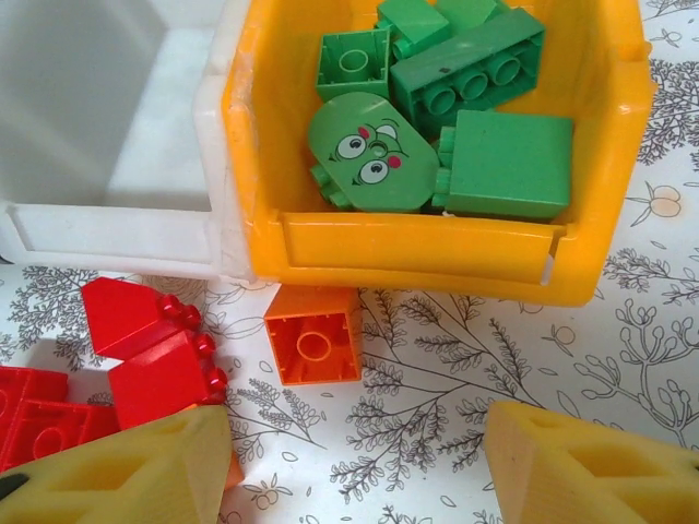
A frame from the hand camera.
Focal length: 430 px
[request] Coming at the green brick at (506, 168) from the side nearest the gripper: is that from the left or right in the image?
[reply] left
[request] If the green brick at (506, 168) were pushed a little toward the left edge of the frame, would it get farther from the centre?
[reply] no
